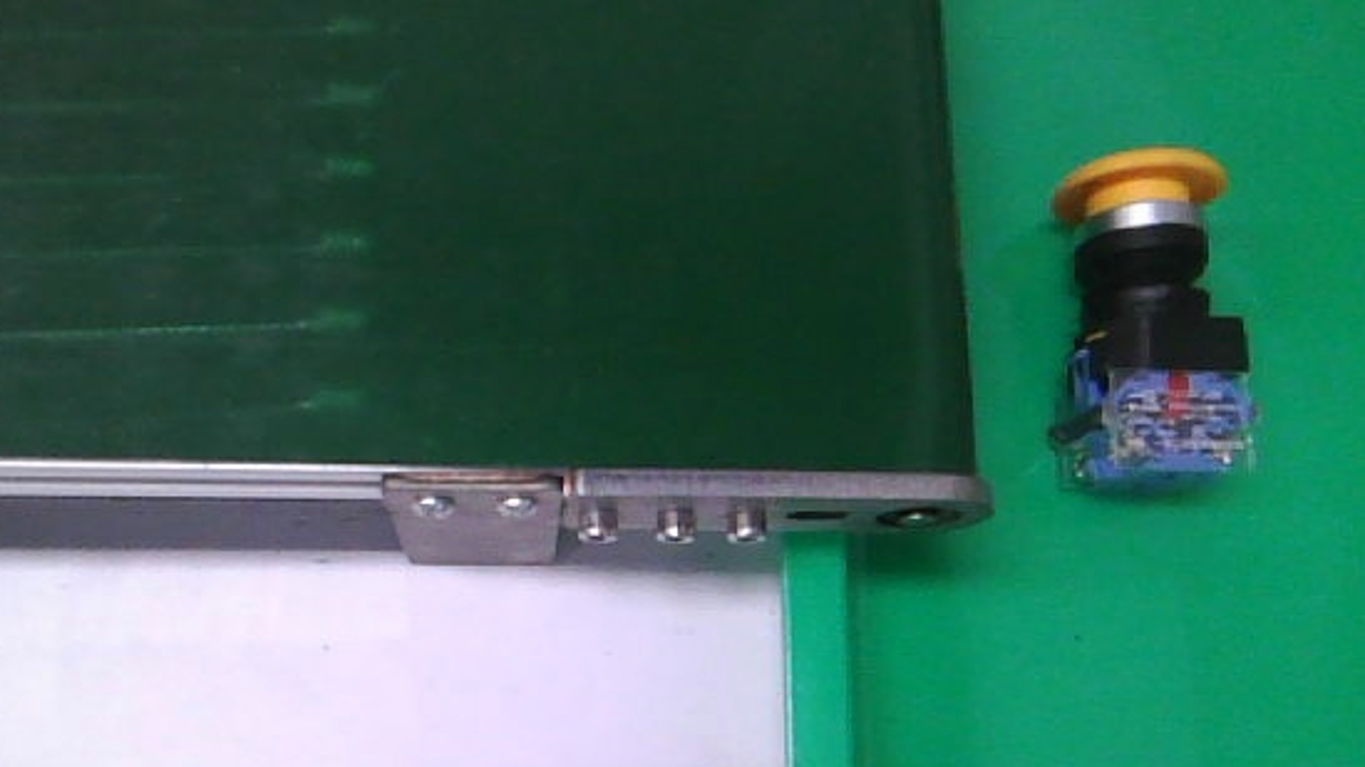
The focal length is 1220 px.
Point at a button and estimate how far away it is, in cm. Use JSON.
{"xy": [1145, 328], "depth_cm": 28.1}
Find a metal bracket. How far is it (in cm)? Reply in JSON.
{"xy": [673, 512], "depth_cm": 23.1}
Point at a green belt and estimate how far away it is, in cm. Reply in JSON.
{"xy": [378, 217], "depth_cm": 23.1}
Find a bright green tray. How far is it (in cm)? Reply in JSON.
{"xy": [1095, 701], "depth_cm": 29.0}
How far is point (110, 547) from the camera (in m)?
0.280
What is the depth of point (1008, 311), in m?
0.312
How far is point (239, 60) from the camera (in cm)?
23.4
